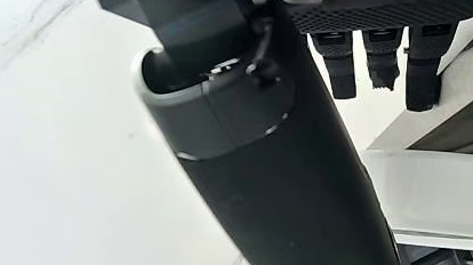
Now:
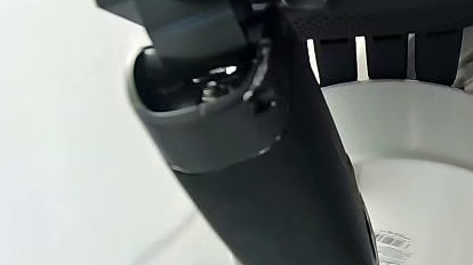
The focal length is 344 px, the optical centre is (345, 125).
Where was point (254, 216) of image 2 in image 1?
on the gripper
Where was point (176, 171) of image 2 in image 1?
on the gripper
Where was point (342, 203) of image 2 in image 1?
on the gripper
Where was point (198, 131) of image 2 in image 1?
on the gripper
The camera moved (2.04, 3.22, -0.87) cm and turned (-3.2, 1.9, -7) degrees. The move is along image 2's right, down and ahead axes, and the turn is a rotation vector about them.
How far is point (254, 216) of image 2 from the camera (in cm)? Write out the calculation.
Same point in image 1: it moves with the camera, so can't triangulate
Estimated depth ~ 6.4 cm
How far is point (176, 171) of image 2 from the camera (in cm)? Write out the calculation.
Same point in image 1: it moves with the camera, so can't triangulate
Estimated depth ~ 5.7 cm
